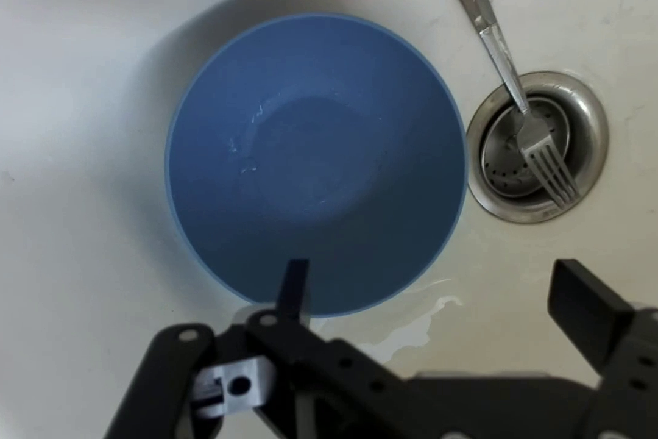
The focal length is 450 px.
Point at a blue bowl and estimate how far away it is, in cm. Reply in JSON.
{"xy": [320, 152], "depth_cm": 32.4}
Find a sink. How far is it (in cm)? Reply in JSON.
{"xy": [46, 274], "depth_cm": 33.0}
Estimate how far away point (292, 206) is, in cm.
33.2
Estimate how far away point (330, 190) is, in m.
0.33
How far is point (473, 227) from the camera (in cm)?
35.2
